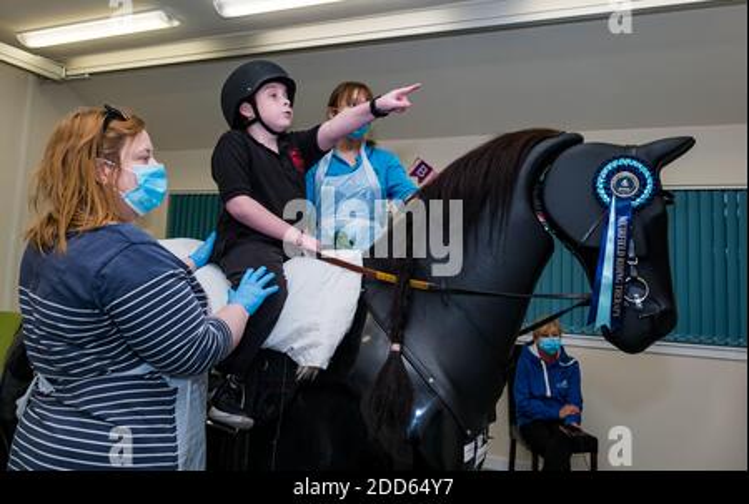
[request] Not the pixel distance, the real one: how far is the model horse @ 470,326 from the blue glove @ 252,290?
A) 0.6 meters B) 3.9 meters C) 1.2 meters D) 2.1 meters
[reply] A
[request] Not the pixel distance, the real one: how far is the child wearing riding helmet @ 265,193 from the blue face mask @ 147,188?
A) 0.3 meters B) 0.5 meters
[reply] B
[request] Not the pixel distance, the real one: how far is pixel 315,145 from the black riding helmet @ 250,87?
A) 0.1 meters B) 0.3 meters C) 0.7 meters
[reply] B
[request] Not the pixel distance, the real one: how far is pixel 120,243 from pixel 104,135?
A) 1.4 meters B) 0.1 meters C) 0.7 meters D) 0.3 meters
[reply] D
[request] Please tell me the depth of the child wearing riding helmet @ 265,193 as seen from the camera.
A) 3.4 meters B) 2.2 meters
[reply] B
[request] What's the camera's distance to the black riding helmet @ 250,87?
A) 2.2 meters B) 0.6 meters C) 1.1 meters
[reply] A
[request] Work out which of pixel 120,243 and the blue glove @ 252,290 is closer to the camera.
A) pixel 120,243 B) the blue glove @ 252,290
[reply] A
